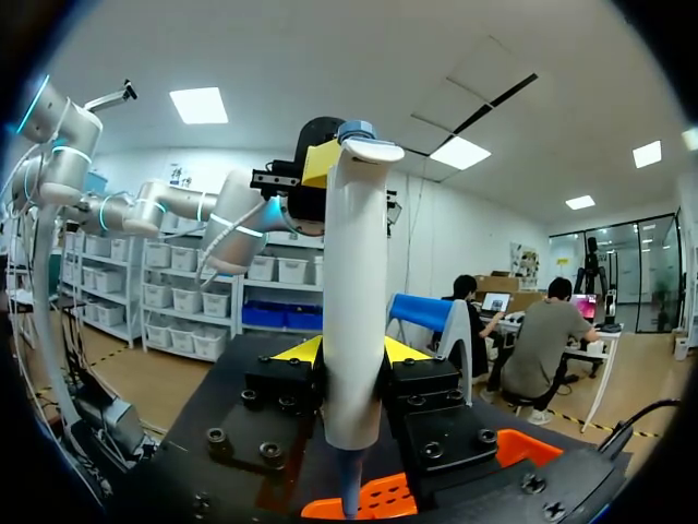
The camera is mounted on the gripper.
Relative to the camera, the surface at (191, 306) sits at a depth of 6.0 ft.
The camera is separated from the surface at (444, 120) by 6.2 ft.
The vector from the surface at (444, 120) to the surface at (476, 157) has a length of 2.7 ft.
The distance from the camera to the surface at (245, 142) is 8.1 ft.
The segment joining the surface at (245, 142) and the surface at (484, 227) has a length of 13.1 ft.
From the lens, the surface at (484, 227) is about 11.8 ft away.
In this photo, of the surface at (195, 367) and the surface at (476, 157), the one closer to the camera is the surface at (195, 367).
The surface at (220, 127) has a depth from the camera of 6.8 ft.
